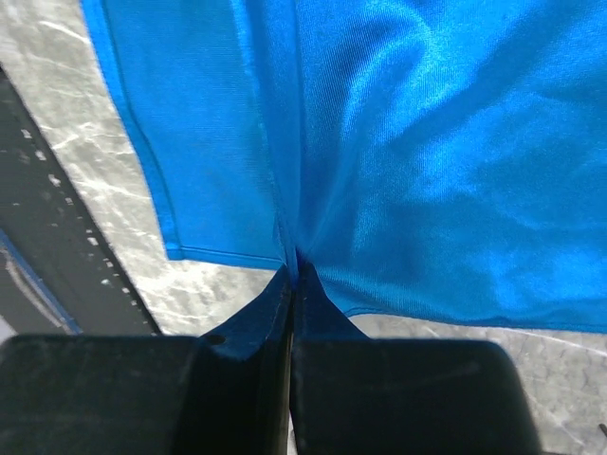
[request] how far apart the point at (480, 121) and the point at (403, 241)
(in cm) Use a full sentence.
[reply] The point at (403, 241) lies at a distance from the point at (480, 121) of about 6 cm.
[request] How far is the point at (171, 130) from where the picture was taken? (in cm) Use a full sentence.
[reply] In camera coordinates, the point at (171, 130) has a depth of 16 cm.
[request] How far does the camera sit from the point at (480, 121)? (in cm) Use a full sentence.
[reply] Measured from the camera, the point at (480, 121) is 14 cm away.
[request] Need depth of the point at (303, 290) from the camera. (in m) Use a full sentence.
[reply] In this image, the depth of the point at (303, 290) is roughly 0.11 m.
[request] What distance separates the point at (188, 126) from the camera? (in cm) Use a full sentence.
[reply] From the viewpoint of this photo, the point at (188, 126) is 16 cm away.
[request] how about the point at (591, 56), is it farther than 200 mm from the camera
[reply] No
